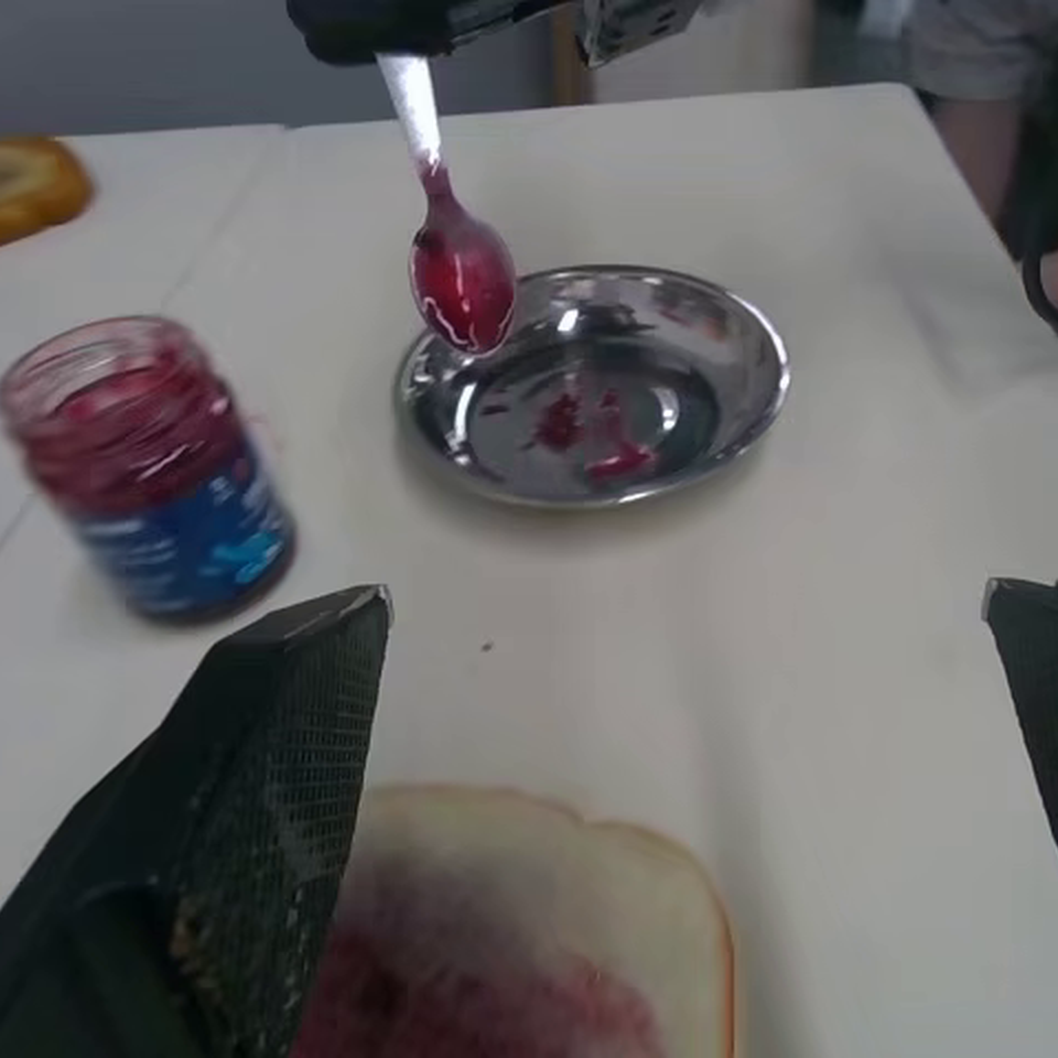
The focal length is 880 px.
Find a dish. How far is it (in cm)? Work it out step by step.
Location: (741, 373)
Endpoints: (397, 386), (787, 386)
Apparent size = 787 - 397 = 390 px
Actual size ≈ 13.9 cm
Distance from the camera = focal length × actual size / apparent size = 880 × 13.9 / 390 = 31.4 cm
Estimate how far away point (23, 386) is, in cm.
23.0
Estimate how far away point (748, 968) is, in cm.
19.3
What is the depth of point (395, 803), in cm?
22.6
